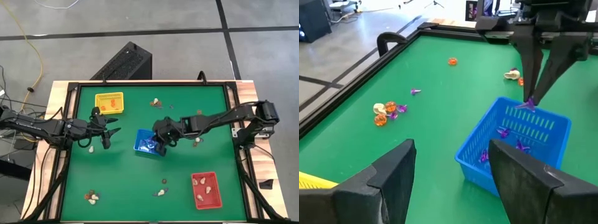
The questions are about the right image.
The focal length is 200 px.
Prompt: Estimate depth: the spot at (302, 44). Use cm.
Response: 260.7 cm.

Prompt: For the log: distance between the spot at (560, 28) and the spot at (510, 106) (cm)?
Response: 13.7 cm.

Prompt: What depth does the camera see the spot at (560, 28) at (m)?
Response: 0.242 m.

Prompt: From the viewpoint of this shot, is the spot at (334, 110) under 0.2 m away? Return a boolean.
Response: False

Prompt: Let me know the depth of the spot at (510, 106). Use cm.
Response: 34.3 cm.

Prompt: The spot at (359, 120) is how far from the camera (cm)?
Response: 38.1 cm.

